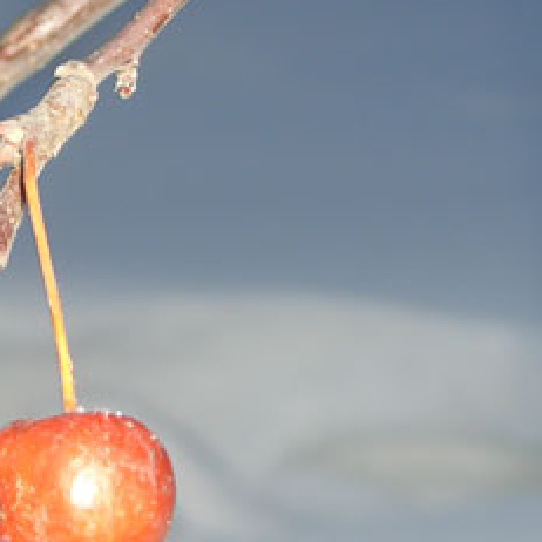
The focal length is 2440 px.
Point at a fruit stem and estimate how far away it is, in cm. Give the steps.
Position in the image: (48, 280)
Edge pixels: (26, 146), (71, 411)
Apparent span = sqrt((71 - 26)^2 + (411 - 146)^2) = 269 px
Real span ≈ 2.1 cm
Distance = focal length * real span / apparent span = 2440 * 2.1 / 269 = 19.0 cm
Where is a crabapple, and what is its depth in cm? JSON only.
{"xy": [73, 498], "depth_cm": 18.6}
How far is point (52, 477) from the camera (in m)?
0.186
